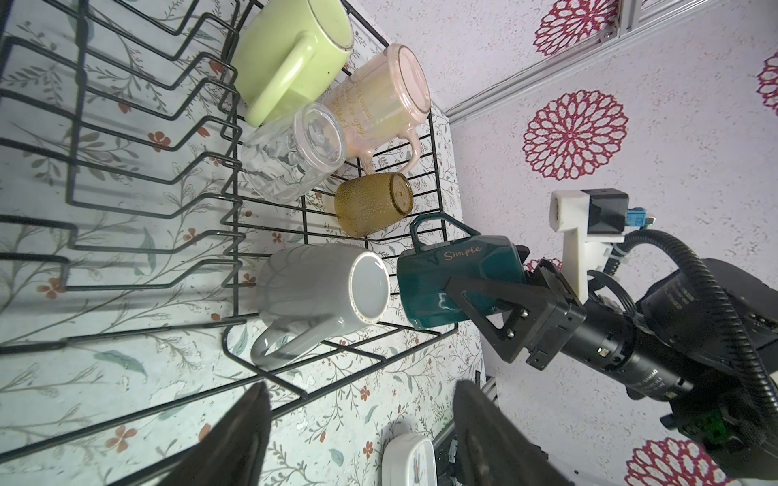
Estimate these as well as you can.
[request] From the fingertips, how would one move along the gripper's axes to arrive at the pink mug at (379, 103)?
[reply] 0.010 metres to the right, then 0.079 metres up, then 0.261 metres forward.
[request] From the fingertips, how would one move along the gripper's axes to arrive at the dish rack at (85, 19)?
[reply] 0.211 metres to the left, then 0.135 metres up, then 0.187 metres forward.
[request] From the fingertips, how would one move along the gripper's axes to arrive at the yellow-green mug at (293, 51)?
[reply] 0.060 metres to the left, then 0.116 metres up, then 0.192 metres forward.
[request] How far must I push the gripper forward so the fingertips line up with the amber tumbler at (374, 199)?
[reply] Approx. 0.252 metres.
